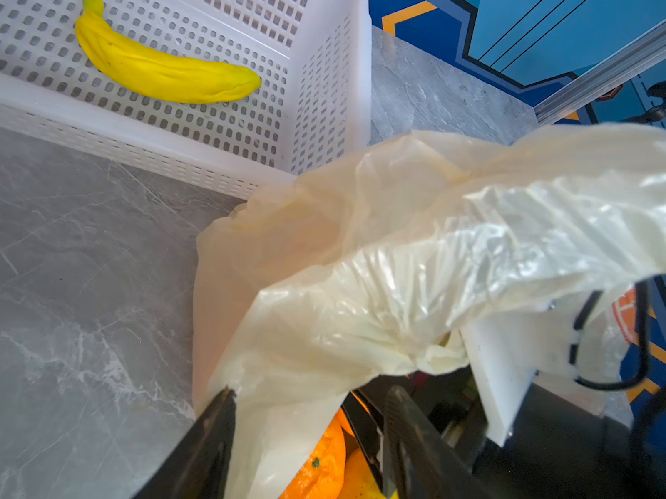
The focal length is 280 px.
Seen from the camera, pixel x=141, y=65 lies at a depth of 22.0 centimetres.
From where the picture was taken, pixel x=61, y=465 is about 16.7 centimetres away.
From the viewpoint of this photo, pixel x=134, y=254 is 21.4 centimetres away.
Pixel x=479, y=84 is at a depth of 60.0 centimetres.
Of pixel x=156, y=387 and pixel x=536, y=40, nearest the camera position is pixel x=156, y=387.
